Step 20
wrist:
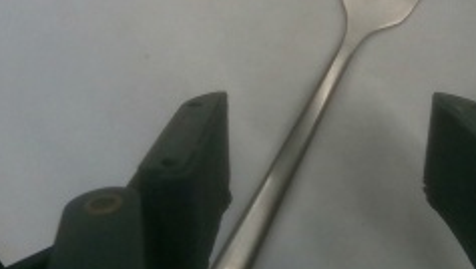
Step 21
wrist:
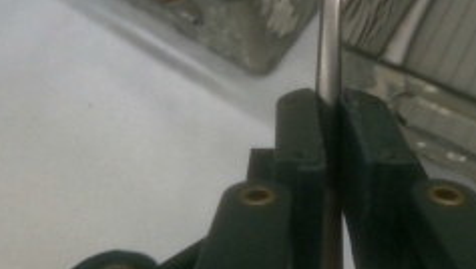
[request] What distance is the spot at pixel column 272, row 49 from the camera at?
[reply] roughly 9.5 inches
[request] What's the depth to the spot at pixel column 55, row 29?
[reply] roughly 11.8 inches
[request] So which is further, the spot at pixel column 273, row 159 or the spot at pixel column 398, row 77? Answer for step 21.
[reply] the spot at pixel column 398, row 77
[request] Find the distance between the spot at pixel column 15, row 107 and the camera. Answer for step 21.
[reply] roughly 11.2 inches
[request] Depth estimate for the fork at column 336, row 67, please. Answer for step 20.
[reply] roughly 5.0 inches
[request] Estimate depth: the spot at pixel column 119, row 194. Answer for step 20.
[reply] roughly 2.8 inches
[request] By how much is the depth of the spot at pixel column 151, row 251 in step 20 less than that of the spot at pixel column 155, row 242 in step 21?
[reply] 6.5 inches
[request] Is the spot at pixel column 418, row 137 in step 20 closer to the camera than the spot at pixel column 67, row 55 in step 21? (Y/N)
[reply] Y
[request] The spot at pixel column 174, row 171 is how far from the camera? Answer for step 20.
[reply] roughly 2.8 inches
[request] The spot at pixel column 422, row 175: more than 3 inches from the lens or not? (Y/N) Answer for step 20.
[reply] Y
